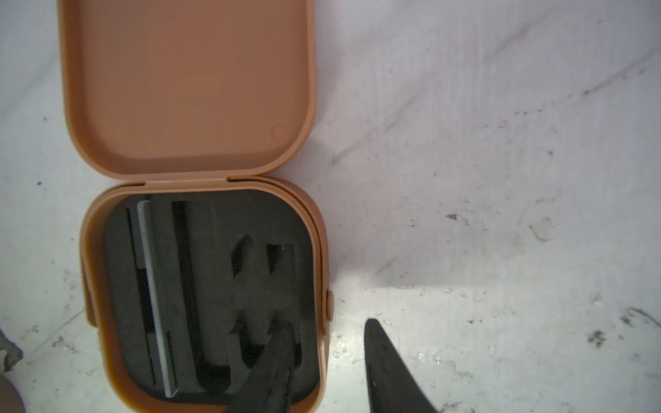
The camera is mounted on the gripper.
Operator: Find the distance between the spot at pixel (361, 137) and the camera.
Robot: 10.4 centimetres
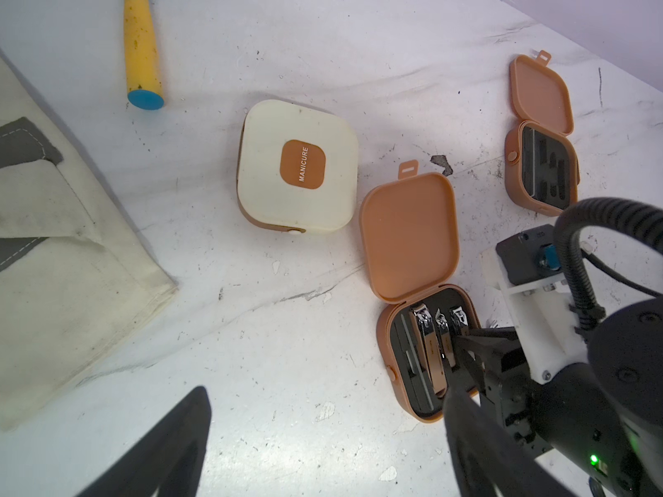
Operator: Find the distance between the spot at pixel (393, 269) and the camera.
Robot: 27.2 centimetres
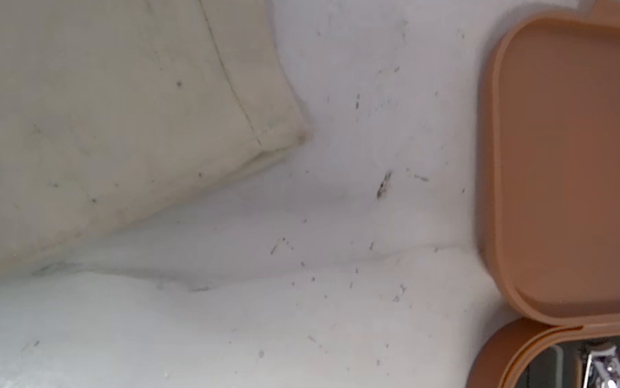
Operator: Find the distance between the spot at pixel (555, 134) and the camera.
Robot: 17.4 centimetres
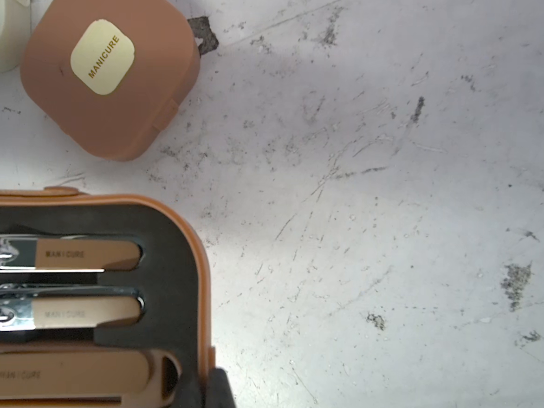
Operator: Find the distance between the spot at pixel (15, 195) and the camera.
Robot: 8.5 centimetres
